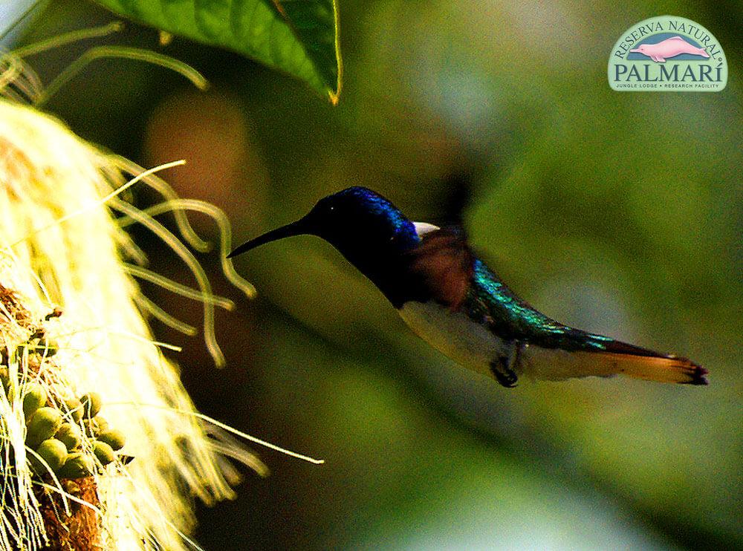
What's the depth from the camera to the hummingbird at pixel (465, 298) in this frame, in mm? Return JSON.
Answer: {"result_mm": 319}
